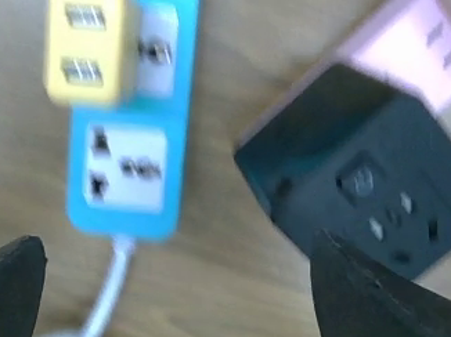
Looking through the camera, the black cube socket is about 164 mm away.
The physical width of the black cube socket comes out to 56 mm.
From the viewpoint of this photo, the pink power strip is 215 mm away.
